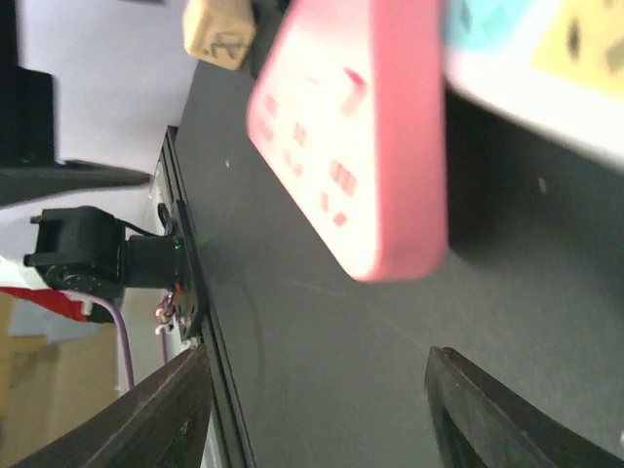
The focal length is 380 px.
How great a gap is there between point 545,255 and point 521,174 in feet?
0.102

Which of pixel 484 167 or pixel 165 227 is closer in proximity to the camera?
pixel 484 167

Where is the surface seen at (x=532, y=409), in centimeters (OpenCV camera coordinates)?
(3.8, 2.9, 6.4)

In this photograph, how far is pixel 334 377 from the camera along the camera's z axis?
0.214 meters

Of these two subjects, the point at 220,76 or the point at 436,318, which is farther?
the point at 220,76

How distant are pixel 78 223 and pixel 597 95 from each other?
42.7 cm

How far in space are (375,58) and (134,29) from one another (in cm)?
58.3

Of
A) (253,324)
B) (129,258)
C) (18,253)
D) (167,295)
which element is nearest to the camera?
(253,324)

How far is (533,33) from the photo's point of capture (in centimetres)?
10.9

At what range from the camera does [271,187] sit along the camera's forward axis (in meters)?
0.306

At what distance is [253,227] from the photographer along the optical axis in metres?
0.327

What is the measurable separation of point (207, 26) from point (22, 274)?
0.983ft

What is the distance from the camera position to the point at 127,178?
0.663 ft

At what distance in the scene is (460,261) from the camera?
155 mm

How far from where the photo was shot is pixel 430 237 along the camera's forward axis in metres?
0.124

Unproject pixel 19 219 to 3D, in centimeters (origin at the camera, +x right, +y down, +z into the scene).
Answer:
(-29.0, -1.5, 38.0)

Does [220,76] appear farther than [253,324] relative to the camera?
Yes

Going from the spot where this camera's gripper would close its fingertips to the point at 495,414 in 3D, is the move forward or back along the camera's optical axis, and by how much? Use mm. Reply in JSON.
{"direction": "back", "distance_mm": 33}

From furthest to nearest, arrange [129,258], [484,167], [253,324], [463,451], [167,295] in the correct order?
[167,295]
[129,258]
[253,324]
[484,167]
[463,451]

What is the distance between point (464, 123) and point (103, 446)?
0.162 meters

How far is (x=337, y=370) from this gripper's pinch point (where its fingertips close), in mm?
125

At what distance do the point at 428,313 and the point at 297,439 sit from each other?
0.132 m

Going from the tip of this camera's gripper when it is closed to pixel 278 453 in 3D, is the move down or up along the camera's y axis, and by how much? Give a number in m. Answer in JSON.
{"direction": "down", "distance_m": 0.115}

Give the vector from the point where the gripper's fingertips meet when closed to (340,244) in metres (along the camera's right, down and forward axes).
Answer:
(0.009, -0.030, 0.047)

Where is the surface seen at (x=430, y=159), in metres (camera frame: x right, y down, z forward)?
(0.040, -0.025, 0.126)

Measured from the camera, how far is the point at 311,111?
0.162 meters

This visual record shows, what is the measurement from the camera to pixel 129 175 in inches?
7.99
